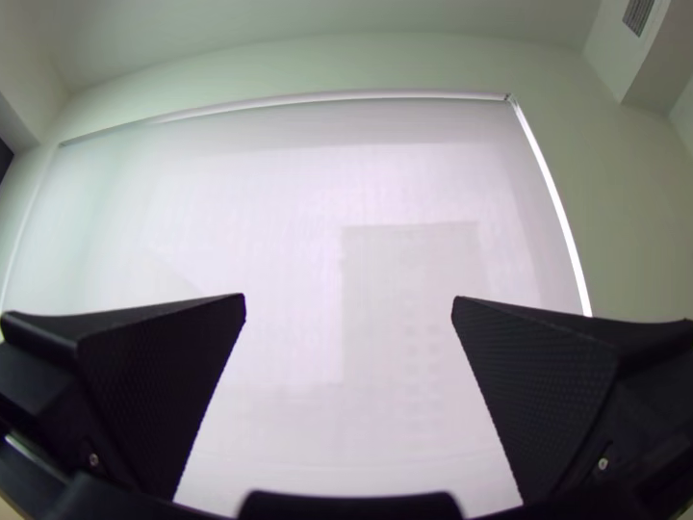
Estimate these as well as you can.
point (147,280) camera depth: 75cm
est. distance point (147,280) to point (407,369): 66cm
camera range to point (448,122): 90cm
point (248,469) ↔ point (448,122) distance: 104cm
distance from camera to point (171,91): 105cm
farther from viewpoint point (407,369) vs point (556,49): point (556,49)
